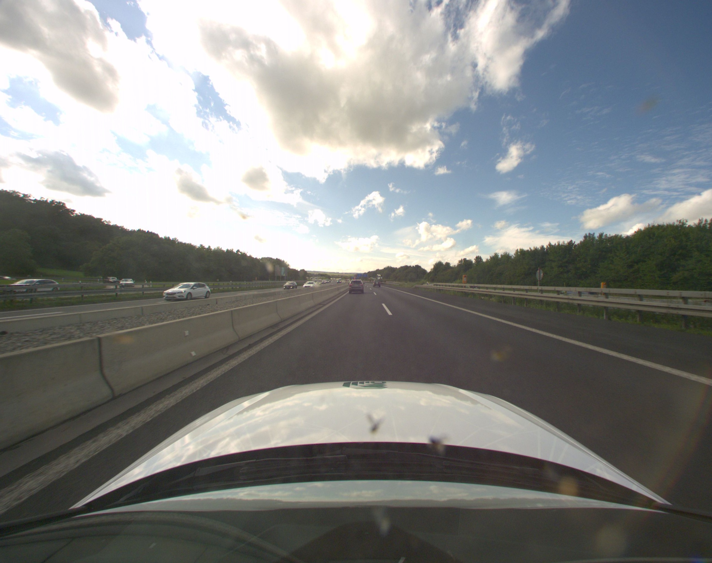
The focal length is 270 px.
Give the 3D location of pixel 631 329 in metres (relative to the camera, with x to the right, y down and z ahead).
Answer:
(7.80, 1.42, 7.68)

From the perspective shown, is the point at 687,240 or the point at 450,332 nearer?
the point at 450,332

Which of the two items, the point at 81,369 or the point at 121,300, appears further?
the point at 121,300

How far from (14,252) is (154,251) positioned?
157 feet

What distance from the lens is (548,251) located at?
64447 millimetres

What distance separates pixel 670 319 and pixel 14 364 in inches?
615

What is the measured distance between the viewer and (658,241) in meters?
44.2

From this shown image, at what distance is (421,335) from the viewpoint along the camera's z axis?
24.0 feet

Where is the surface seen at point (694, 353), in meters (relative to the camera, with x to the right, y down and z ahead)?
(6.50, 1.42, 5.20)

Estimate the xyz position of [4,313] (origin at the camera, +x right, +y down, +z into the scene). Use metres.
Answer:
(-17.74, 1.64, 13.26)

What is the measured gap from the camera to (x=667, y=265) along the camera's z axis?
4109 cm

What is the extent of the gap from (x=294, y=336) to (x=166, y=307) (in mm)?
4107

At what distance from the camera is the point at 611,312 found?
1151 cm

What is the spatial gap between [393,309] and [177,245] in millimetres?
82211

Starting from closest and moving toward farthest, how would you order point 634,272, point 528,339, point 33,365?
1. point 33,365
2. point 528,339
3. point 634,272

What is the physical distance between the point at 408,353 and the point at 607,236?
2574 inches

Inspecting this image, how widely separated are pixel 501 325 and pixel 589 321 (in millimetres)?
3545

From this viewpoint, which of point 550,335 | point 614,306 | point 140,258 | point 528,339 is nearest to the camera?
point 528,339

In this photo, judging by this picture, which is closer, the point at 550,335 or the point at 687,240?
the point at 550,335

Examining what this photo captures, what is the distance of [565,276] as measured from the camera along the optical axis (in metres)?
56.6

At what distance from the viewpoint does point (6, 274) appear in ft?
260

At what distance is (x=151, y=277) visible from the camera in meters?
71.1

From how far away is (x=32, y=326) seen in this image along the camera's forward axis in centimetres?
487
